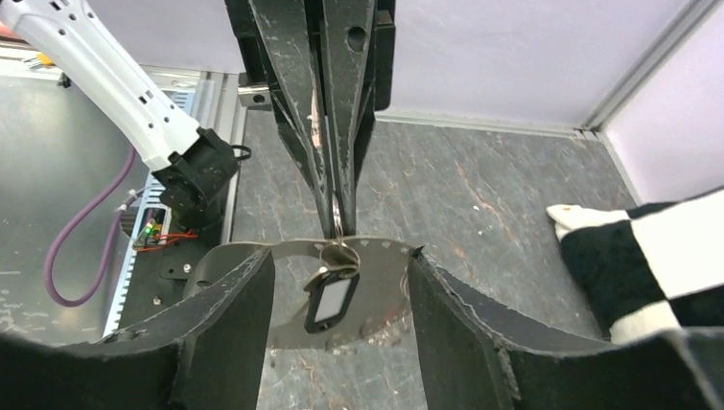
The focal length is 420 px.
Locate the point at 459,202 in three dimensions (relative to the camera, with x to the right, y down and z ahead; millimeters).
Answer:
(159, -4, 685)

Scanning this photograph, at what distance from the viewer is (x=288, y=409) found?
1.512 feet

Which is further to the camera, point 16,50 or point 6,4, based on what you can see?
point 16,50

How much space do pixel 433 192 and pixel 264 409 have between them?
0.41 metres

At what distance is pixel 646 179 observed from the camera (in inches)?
31.28

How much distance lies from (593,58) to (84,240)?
34.99 inches

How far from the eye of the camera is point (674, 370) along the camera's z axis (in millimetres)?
34

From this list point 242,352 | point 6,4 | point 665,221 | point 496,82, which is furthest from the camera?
point 496,82

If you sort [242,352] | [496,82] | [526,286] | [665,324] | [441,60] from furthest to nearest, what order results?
[496,82]
[441,60]
[526,286]
[665,324]
[242,352]

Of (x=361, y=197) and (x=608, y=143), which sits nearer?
(x=361, y=197)

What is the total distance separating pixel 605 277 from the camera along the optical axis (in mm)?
546

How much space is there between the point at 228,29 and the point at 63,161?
0.33 metres

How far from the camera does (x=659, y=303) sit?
1.565 feet

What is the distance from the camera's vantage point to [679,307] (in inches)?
18.24

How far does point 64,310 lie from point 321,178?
18.54 inches

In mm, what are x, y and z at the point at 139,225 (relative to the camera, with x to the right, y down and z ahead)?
(-302, 28, 548)

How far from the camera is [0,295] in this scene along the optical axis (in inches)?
18.17

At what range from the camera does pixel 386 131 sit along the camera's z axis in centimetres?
74.9

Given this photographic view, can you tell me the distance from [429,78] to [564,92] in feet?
0.93

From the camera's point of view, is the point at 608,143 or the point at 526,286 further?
the point at 608,143

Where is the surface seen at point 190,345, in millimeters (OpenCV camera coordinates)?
(-28, 23, 67)

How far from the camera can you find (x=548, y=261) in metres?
0.65

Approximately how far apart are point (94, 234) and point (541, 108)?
33.05 inches
